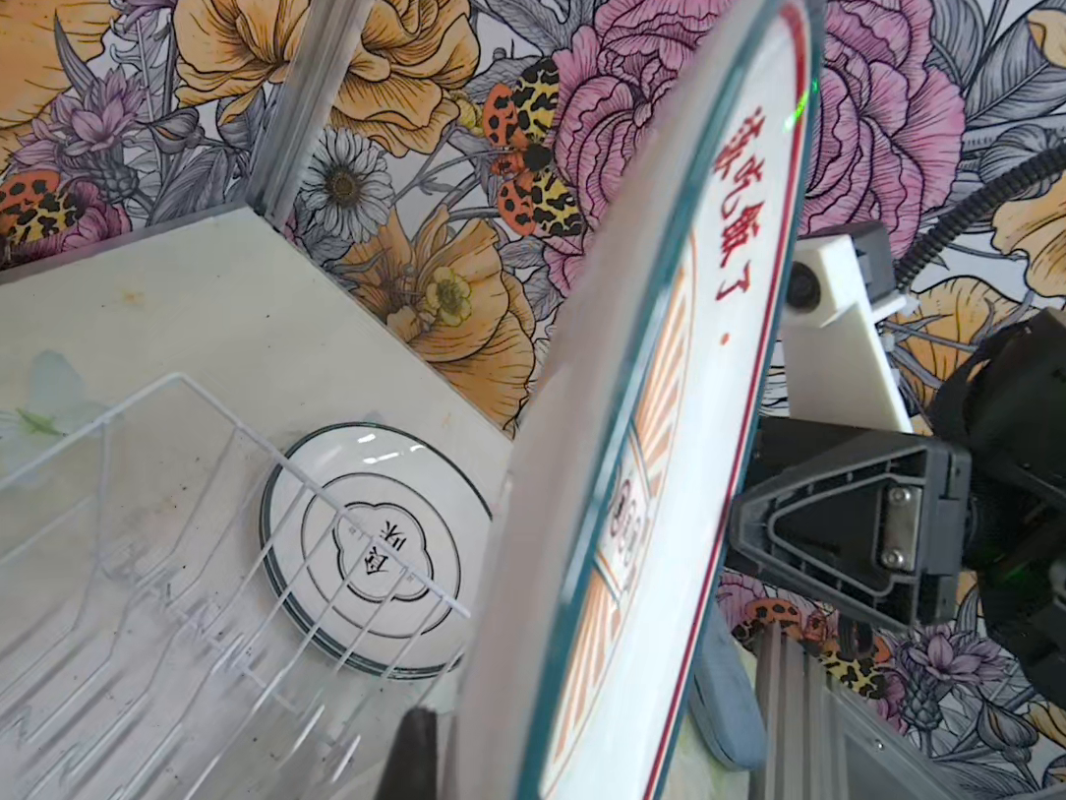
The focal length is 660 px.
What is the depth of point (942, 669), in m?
0.67
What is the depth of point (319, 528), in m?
0.49
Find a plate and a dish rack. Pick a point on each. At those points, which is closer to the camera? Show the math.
Plate: pixel (374, 567), depth ≈ 49.2 cm
Dish rack: pixel (6, 771), depth ≈ 32.9 cm
Compare the depths: 32.9 < 49.2
Closer: dish rack
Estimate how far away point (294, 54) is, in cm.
68.1
